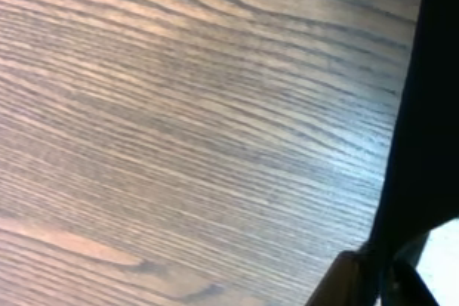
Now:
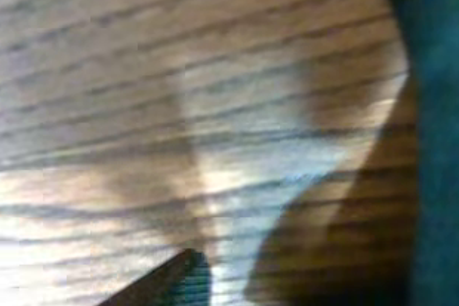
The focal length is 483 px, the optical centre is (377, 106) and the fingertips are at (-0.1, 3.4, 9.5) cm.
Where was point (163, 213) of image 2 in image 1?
[276, 19]
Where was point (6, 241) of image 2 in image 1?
[193, 0]
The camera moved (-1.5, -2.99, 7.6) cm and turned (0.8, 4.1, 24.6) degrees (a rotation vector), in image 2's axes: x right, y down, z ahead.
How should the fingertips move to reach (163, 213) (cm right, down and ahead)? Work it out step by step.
Match in image 1: (276, 19)
Lens distortion: small
Corrected for the turn = (276, 19) rotated by (-0.8, -4.1, -24.6) degrees = (214, 82)
Shift in y = 82 - 213 = -131 px
Pixels from centre = 82 - 106 = -24 px
Depth = (focal length · move down - pixels from centre · move ahead) / shift = (483 · (-2.99) - (-24) · 7.6) / (-131) = (-1444.17 - (-182.4)) / (-131) = -1261.77 / (-131) = 9.6 cm
Right of the camera = (x - centre x) · depth / focal length = (163 - 377) · 9.6 / 483 = -4.3 cm
Down from the camera = (y - centre y) · depth / focal length = (213 - 106) · 9.6 / 483 = 2.1 cm
Offset = (right, down, depth) - fingertips = (-4.3, 2.1, 9.6) - (-0.1, 3.4, 9.5) = (-4.2, -1.3, 0.1) cm
Would the fingertips close on that exact spot? maybe
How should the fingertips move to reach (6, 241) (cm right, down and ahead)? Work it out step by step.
Match in image 1: (193, 0)
Lens distortion: small
Corrected for the turn = (193, 0) rotated by (-0.8, -4.1, -24.6) degrees = (126, 100)
Shift in y = 100 - 241 = -141 px
Pixels from centre = 100 - 106 = -6 px
Depth = (focal length · move down - pixels from centre · move ahead) / shift = (483 · (-2.99) - (-6) · 7.6) / (-141) = (-1444.17 - (-45.6)) / (-141) = -1398.57 / (-141) = 9.9 cm
Right of the camera = (x - centre x) · depth / focal length = (6 - 377) · 9.9 / 483 = -7.6 cm
Down from the camera = (y - centre y) · depth / focal length = (241 - 106) · 9.9 / 483 = 2.8 cm
Offset = (right, down, depth) - fingertips = (-7.6, 2.8, 9.9) - (-0.1, 3.4, 9.5) = (-7.5, -0.6, 0.4) cm
Would the fingertips close on that exact spot? no
